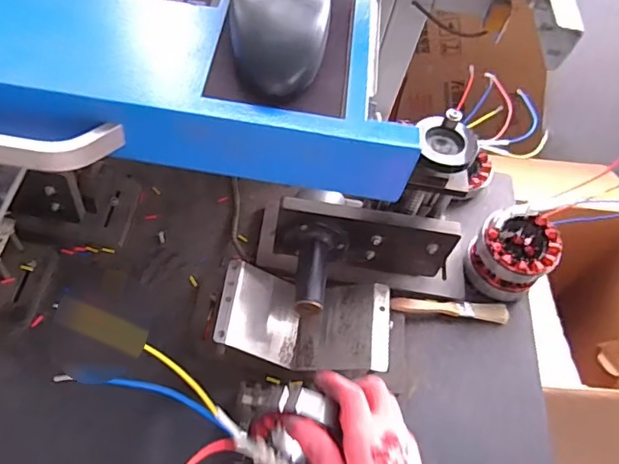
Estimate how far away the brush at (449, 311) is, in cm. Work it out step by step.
Edges: (390, 307), (509, 314)
Actual size across the view ≈ 14.4 cm
Apparent size = √((509 - 390)² + (314 - 307)²) = 119 px
Focal length ≈ 530 px
Depth = focal length · actual size / apparent size = 530 · 14.4 / 119 = 64.1 cm
